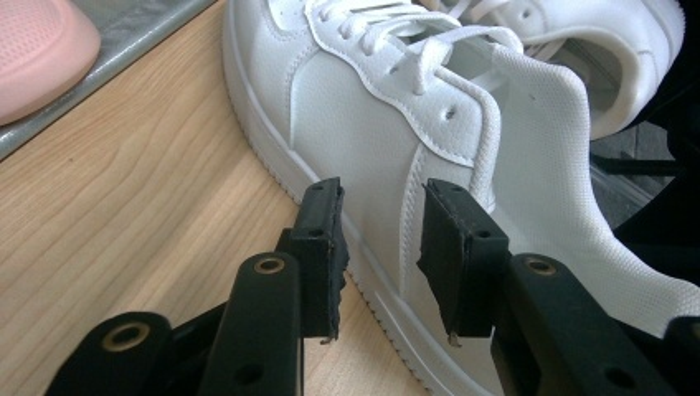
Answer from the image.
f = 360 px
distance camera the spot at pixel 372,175 14 centimetres
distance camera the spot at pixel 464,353 13 centimetres
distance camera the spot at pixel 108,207 16 centimetres
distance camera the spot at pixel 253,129 19 centimetres
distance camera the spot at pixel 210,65 21 centimetres
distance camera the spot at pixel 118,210 16 centimetres
